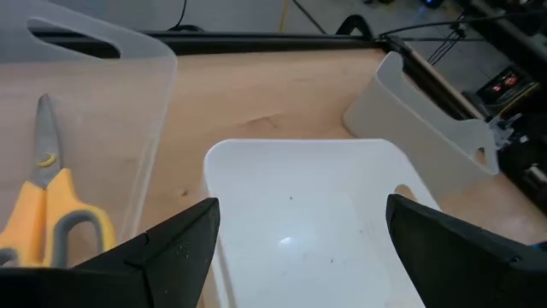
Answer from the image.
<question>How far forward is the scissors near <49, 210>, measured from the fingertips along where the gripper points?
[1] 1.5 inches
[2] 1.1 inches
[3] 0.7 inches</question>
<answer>[1] 1.5 inches</answer>
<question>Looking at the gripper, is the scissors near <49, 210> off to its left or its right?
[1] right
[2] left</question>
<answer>[2] left</answer>
